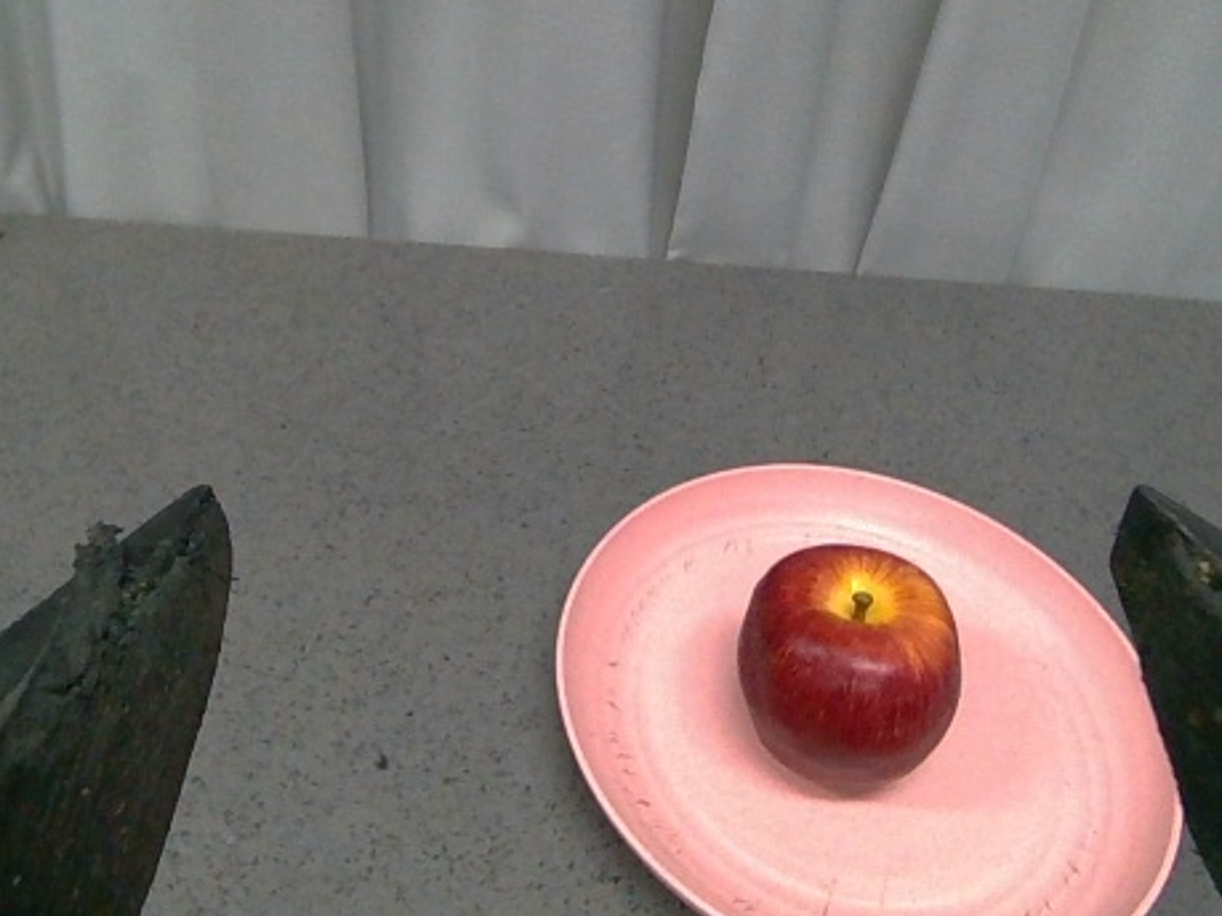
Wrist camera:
sensor-to-apple distance ... 35.0 cm
true width of the apple ... 7.4 cm
